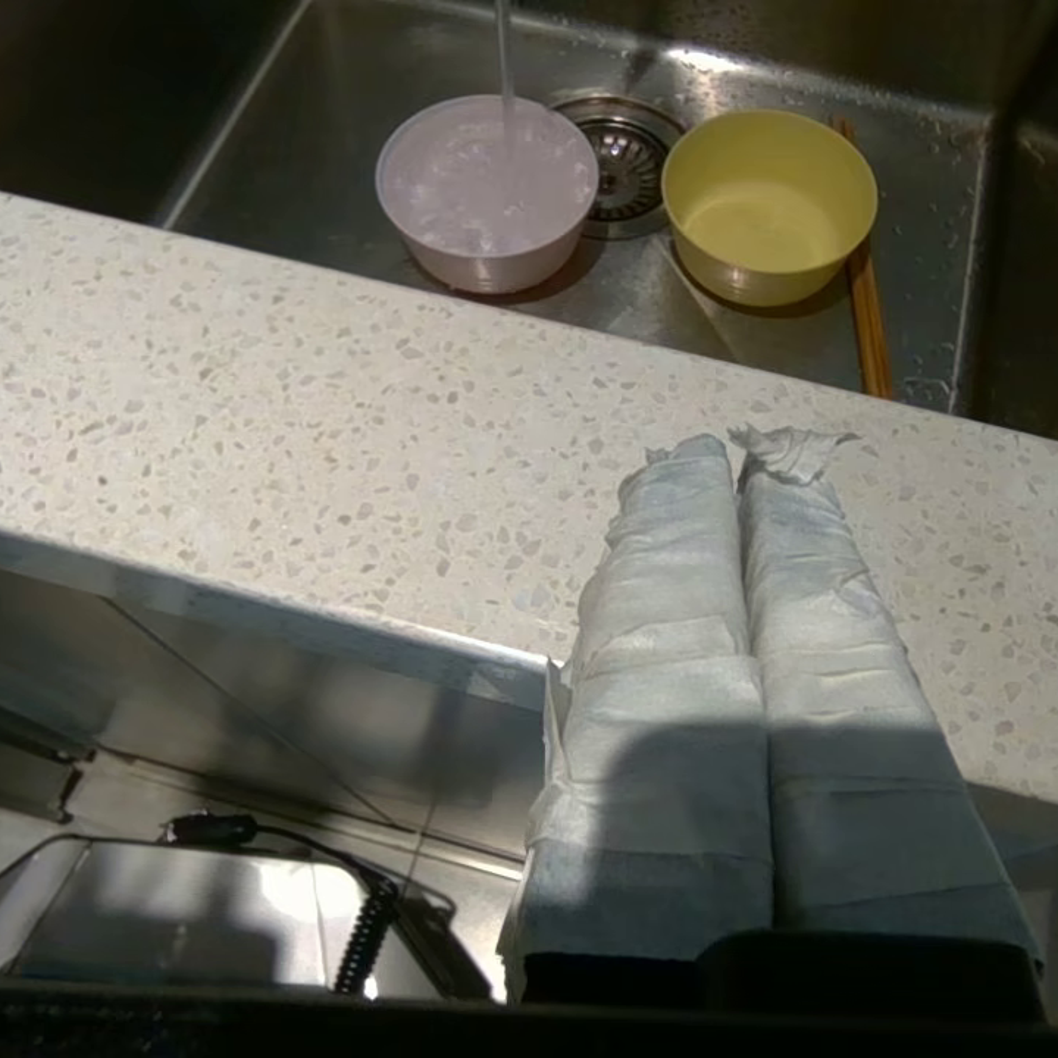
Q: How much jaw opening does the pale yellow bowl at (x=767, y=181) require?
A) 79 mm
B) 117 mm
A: B
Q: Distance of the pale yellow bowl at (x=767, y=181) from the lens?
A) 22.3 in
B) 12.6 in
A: A
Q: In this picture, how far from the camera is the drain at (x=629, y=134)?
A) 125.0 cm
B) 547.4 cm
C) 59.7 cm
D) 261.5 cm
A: C
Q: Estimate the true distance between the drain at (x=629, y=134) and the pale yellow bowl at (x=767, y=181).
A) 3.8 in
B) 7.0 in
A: A
